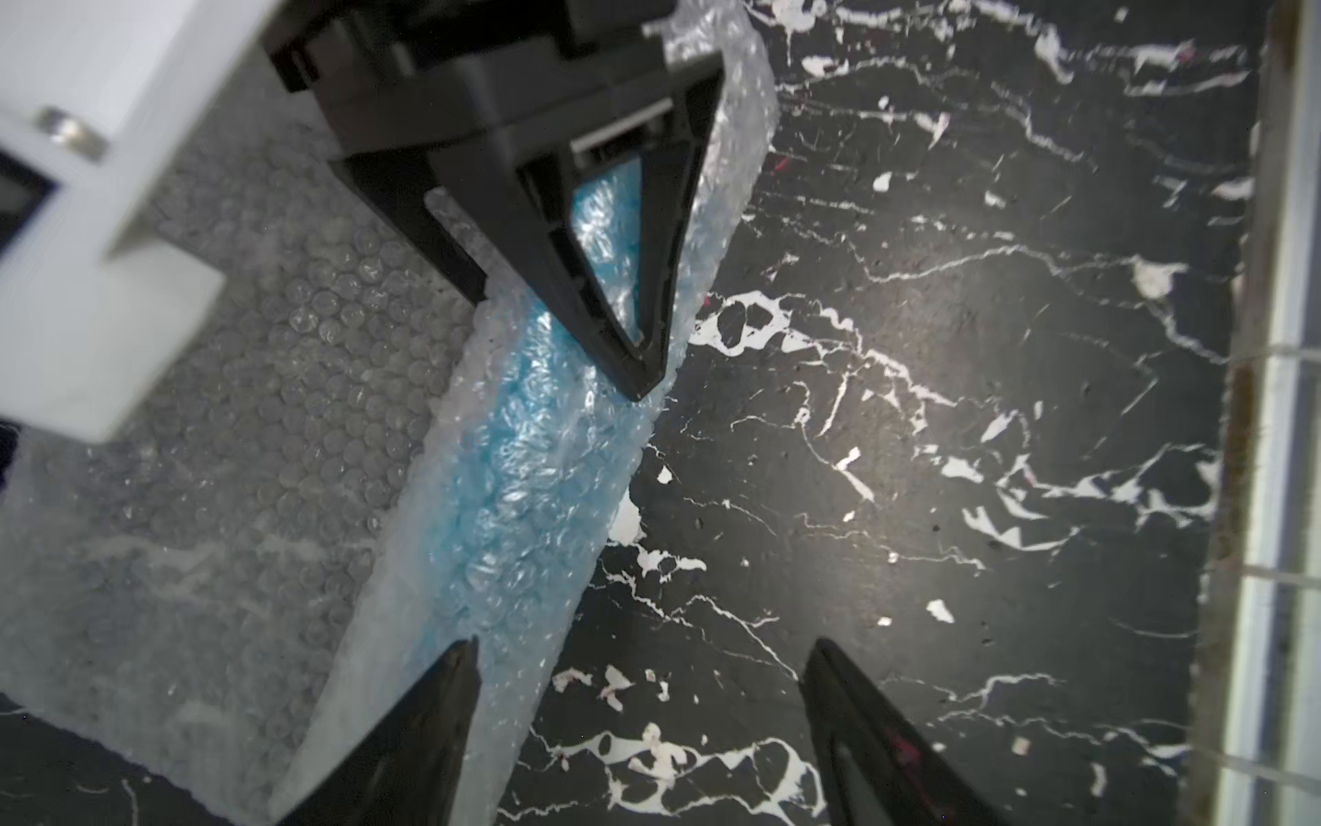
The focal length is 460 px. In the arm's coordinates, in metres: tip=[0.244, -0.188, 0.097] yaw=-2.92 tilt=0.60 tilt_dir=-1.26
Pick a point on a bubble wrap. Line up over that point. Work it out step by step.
Bubble wrap: pixel (351, 497)
Going straight down, the gripper lands at: (657, 572)
Error right in the picture: about -0.124 m
Error up in the picture: about 0.027 m
Picture right, in the arm's axes = (cos(yaw), sin(yaw)) = (cos(-2.92), sin(-2.92)) = (-0.976, -0.220)
Picture up, in the arm's axes = (-sin(yaw), cos(yaw)) = (0.220, -0.976)
Move = error right * picture right + error up * picture up = -0.124 * (-0.976, -0.220) + 0.027 * (0.220, -0.976) = (0.127, 0.001) m
Goal = tip + move = (0.244, -0.188) + (0.127, 0.001) = (0.371, -0.187) m
Length of the move = sqrt(0.127^2 + 0.001^2) = 0.127 m
Lined up before moving (within 0.02 m)? 0.127 >= 0.02, so no
